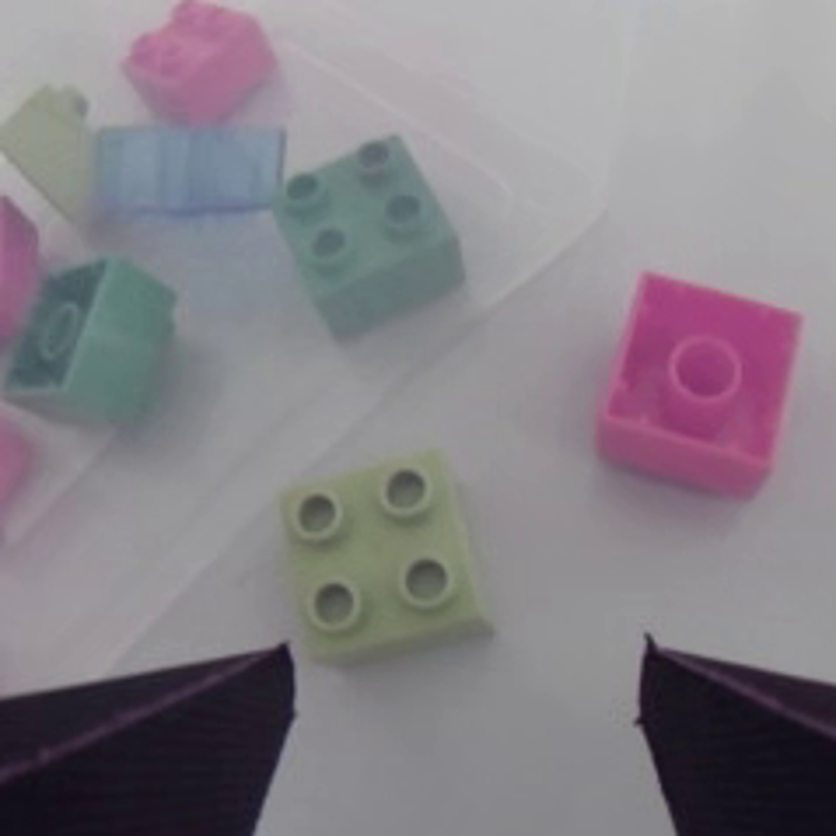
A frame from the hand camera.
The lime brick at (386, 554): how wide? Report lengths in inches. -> 1.2
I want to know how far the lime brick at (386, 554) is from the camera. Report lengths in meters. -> 0.134
